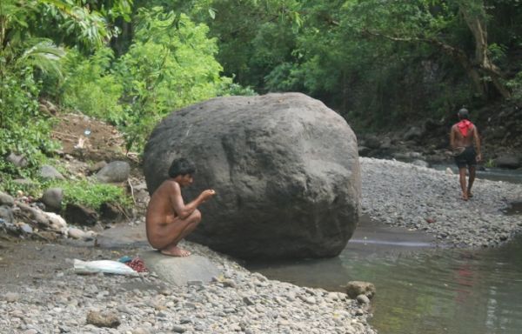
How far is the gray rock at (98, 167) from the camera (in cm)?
1376.6
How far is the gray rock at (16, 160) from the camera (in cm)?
1204.7
